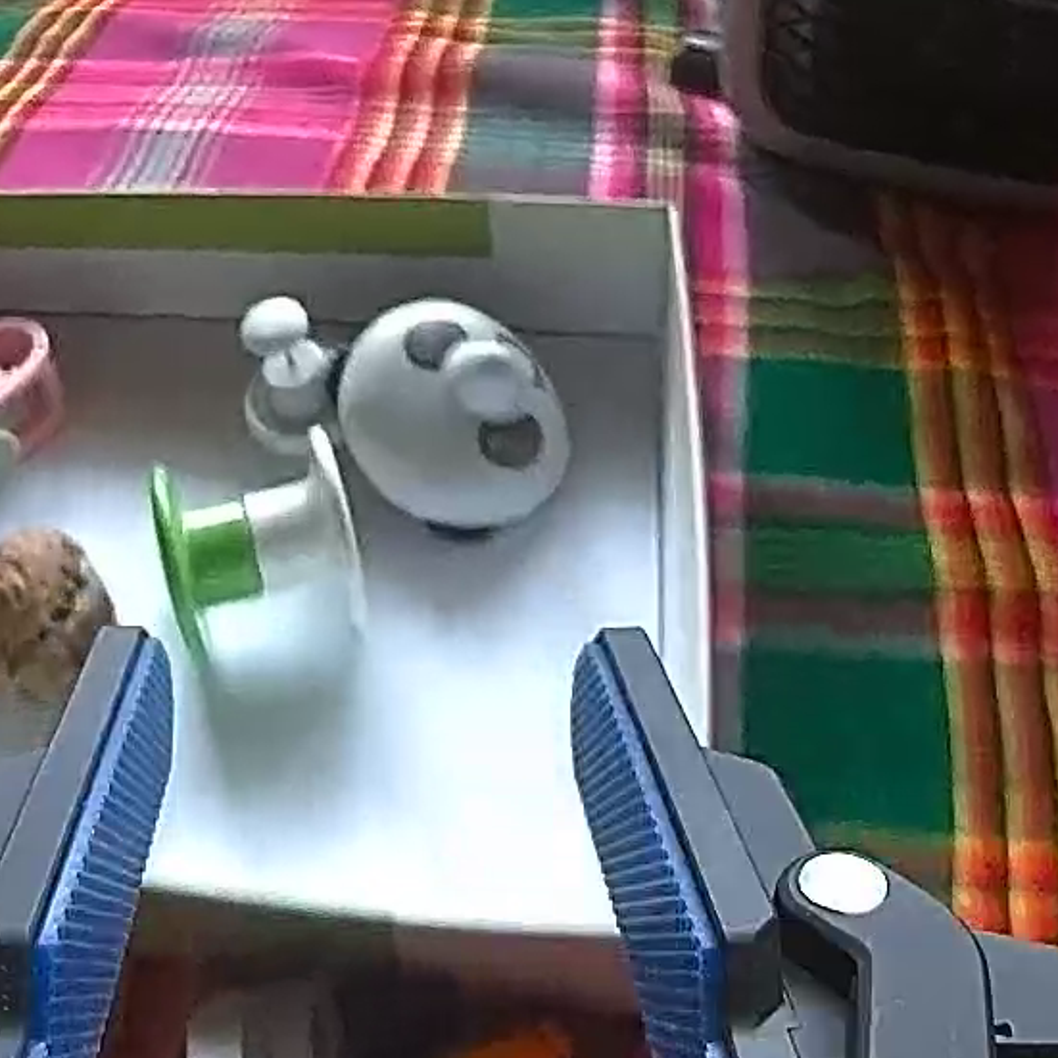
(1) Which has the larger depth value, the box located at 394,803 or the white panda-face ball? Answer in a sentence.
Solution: From the camera's viewpoint, the farther of the box located at 394,803 and the white panda-face ball is the white panda-face ball.
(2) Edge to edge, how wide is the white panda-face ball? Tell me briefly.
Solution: Width-wise, the white panda-face ball comes in at 4.5 cm.
